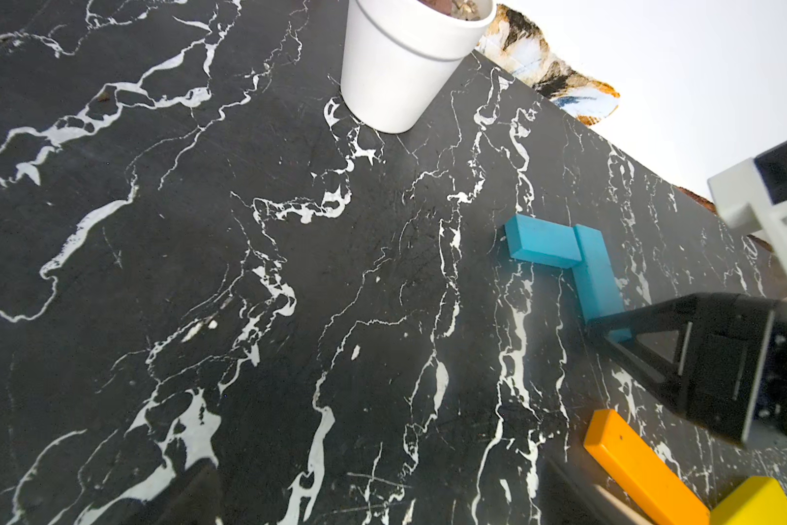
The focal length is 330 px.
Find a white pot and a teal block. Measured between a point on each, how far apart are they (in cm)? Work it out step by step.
White pot: at (408, 46), depth ≈ 19.2 cm
Teal block: at (542, 242), depth ≈ 25.0 cm
Difference across the image ≈ 14.6 cm
Depth difference = 25.0 − 19.2 = 5.8 cm
Straight-line distance = √(difference across the image² + depth difference²) = √(14.6² + 5.8²) = 15.7 cm
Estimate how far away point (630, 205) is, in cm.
34.3
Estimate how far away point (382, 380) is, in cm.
18.4
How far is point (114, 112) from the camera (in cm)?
18.8
